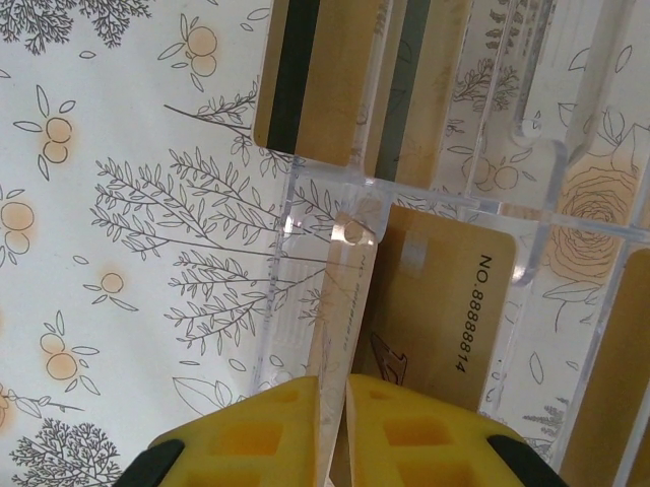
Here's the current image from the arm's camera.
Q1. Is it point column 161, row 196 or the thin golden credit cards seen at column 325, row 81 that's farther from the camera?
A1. Point column 161, row 196.

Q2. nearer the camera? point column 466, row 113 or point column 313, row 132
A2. Point column 313, row 132.

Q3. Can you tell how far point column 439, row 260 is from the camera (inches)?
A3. 3.5 inches.

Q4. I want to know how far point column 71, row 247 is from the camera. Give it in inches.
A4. 5.9 inches.

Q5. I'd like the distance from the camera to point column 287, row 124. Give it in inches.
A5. 3.9 inches.

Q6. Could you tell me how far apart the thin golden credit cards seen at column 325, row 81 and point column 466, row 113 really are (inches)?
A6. 2.2 inches.

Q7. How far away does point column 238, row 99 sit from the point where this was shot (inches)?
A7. 5.4 inches.

